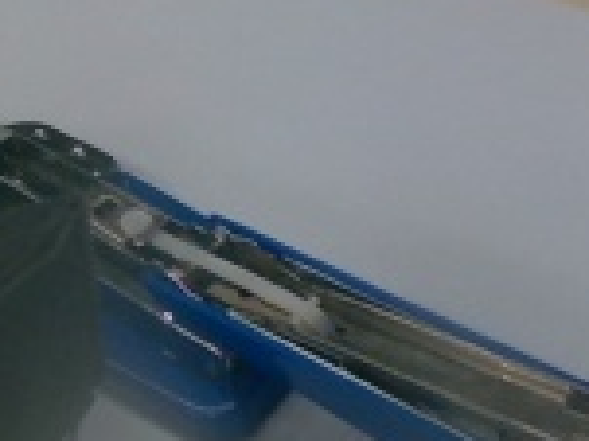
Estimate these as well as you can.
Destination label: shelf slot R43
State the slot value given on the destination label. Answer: The label gives slot R43.
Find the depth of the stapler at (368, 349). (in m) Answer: 0.172 metres
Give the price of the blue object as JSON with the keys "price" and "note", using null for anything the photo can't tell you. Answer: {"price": null, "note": "The photo does not show what the blue object costs."}
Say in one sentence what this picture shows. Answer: The picture shows a close, slightly blurry view of a blue object with a metal channel and a pale bar inside it, against a plain light grey surface.
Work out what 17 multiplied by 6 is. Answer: 17 multiplied by 6 is 102.
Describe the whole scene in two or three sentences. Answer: A blue object with a long metal channel runs diagonally across the lower part of the view, with a pale bar lying in the channel. A dark shape fills the lower left edge. The background is a plain, light grey surface, and the image is somewhat blurry.
